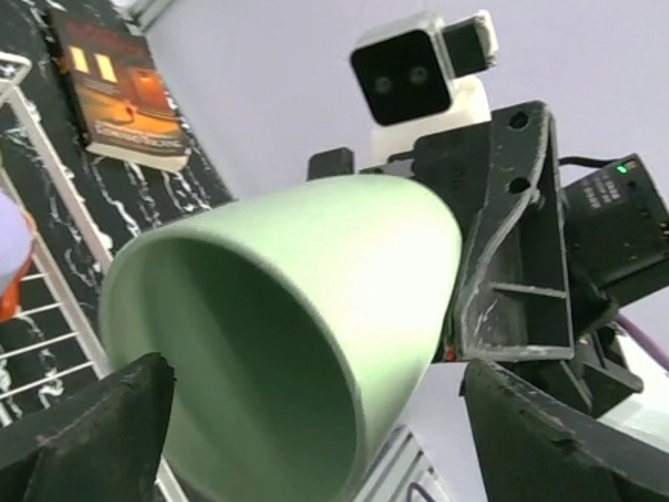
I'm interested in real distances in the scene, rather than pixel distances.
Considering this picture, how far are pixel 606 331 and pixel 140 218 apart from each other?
0.487 m

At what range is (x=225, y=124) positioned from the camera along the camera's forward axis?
0.904 meters

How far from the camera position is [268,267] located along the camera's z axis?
0.385ft

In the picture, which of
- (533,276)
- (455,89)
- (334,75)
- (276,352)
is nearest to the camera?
(276,352)

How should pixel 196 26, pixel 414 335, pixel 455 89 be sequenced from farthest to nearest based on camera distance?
pixel 196 26 > pixel 455 89 > pixel 414 335

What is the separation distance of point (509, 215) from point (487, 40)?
115mm

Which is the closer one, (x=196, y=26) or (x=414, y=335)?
(x=414, y=335)

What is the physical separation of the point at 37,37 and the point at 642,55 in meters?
0.680

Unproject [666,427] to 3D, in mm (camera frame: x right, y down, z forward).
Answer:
(207, 110, 365)

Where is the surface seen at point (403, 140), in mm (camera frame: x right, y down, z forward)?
(34, -54, 297)

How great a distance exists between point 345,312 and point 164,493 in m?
0.429

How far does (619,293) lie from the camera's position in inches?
12.71

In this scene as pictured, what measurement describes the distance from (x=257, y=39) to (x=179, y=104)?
0.537ft

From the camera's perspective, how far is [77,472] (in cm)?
8.7

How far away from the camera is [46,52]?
680 millimetres

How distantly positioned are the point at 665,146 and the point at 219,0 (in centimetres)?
61.9

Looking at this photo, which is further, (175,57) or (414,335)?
(175,57)

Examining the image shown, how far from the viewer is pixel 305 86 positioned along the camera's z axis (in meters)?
0.844

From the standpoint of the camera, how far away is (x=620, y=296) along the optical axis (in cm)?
32.5

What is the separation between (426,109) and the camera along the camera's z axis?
0.946 feet

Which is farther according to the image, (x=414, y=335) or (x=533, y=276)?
(x=533, y=276)

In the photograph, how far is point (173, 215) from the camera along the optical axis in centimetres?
70.5

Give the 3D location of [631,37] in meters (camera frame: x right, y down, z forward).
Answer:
(0.333, -0.239, 0.685)
